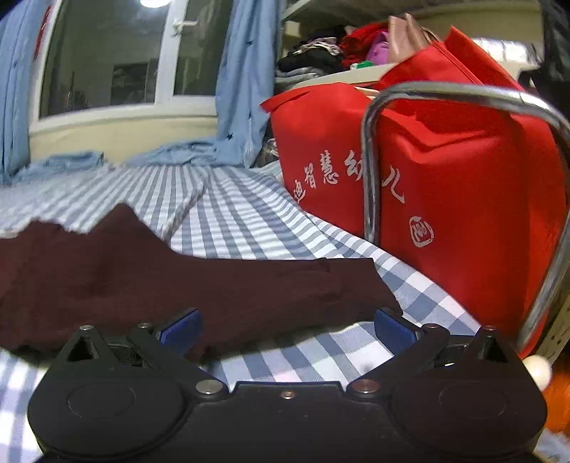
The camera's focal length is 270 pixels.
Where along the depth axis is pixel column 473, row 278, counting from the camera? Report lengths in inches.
8 inches
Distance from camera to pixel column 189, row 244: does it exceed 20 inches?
Nope
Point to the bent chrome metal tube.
column 371, row 160
